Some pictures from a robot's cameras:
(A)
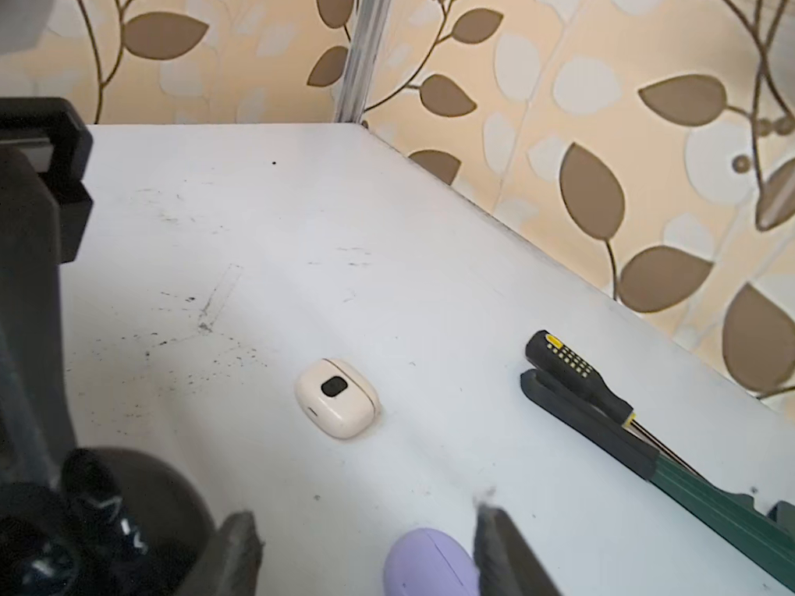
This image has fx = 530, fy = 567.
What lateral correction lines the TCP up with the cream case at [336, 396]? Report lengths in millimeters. Taken left-right from the claw, the cream case at [336, 396] is located 15 millimeters left.
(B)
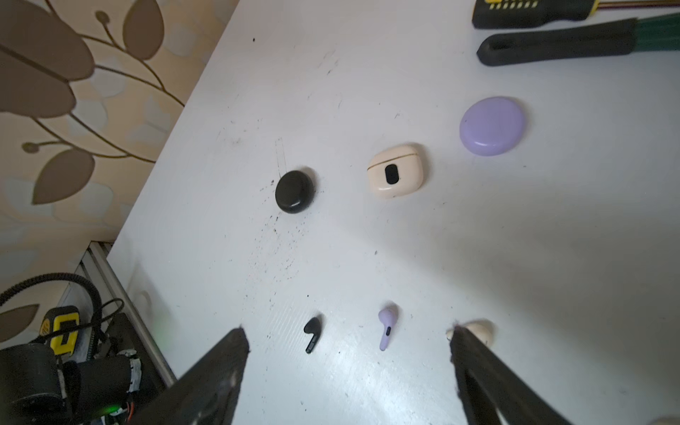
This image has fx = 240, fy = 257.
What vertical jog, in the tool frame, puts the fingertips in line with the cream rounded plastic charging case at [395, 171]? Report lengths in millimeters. The up/down offset of the cream rounded plastic charging case at [395, 171] from the tool axis, in the gripper's frame, is 13 millimeters up.
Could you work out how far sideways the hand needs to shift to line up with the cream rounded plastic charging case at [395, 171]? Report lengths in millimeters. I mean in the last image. The arm's lateral step to align the jaws with the cream rounded plastic charging case at [395, 171] is 47 millimeters right.
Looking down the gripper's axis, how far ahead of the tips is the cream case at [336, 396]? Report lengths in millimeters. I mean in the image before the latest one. The fingertips would draw even with the cream case at [336, 396] after a forward move of 194 millimeters.
